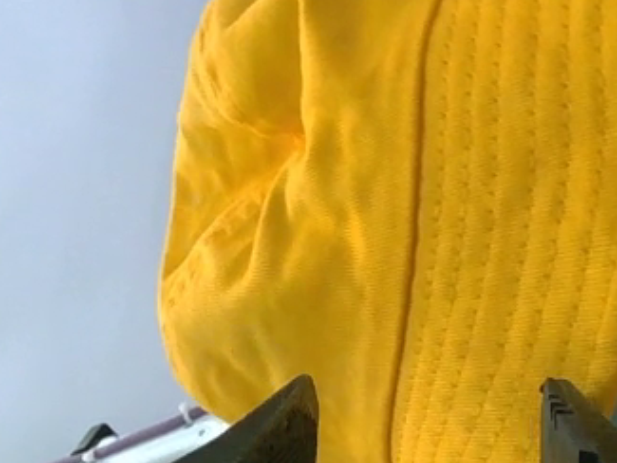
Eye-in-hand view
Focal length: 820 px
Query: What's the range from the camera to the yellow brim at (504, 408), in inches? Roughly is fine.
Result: roughly 6 inches
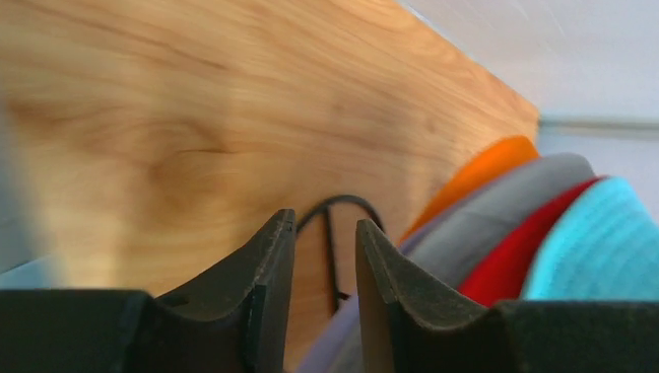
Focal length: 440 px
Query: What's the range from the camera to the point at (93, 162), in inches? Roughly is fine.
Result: roughly 7 inches
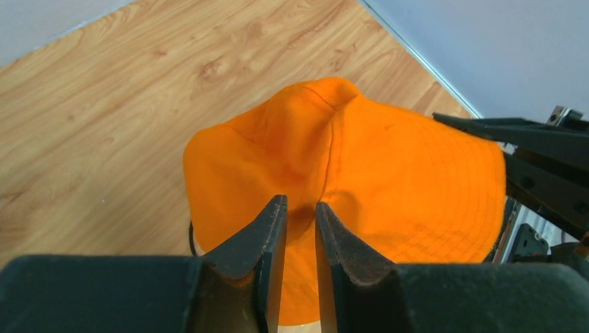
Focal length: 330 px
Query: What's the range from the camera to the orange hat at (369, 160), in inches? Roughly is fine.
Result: roughly 7 inches
